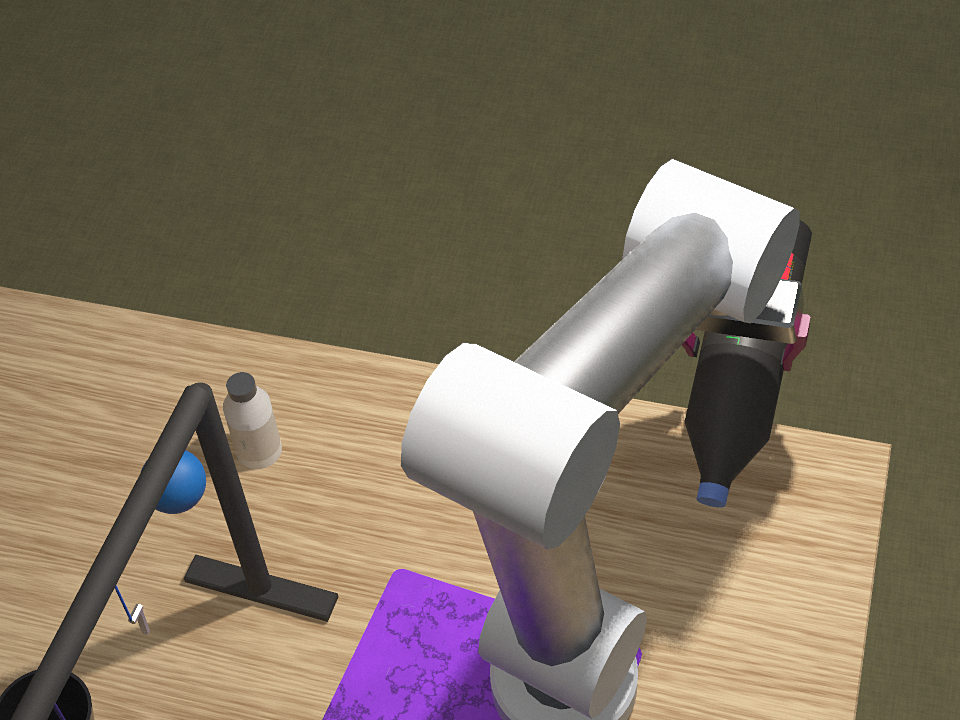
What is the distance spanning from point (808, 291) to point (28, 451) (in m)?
1.442

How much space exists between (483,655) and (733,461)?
1.081ft

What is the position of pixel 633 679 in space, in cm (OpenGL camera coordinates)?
(14.8, -30.7, -160.1)

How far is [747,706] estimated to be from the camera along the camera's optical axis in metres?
1.618

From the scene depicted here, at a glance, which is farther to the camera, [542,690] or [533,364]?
[542,690]

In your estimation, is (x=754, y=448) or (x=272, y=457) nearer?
(x=754, y=448)

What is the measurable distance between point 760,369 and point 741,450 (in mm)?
85

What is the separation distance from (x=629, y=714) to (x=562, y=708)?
0.072m

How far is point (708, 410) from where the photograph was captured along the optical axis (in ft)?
5.494

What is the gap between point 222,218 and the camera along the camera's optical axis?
297.1cm

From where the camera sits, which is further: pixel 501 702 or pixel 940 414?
pixel 940 414

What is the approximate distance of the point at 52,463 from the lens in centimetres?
183.1

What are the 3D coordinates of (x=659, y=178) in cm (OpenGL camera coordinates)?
(15.6, 15.8, -145.1)

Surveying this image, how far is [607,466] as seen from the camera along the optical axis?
4.008 ft

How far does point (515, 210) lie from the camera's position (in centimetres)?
294.7

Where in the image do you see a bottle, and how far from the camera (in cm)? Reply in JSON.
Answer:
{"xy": [251, 422], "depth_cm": 174.3}

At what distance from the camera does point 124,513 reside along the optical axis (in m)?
1.359

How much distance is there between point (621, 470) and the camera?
1.787 meters
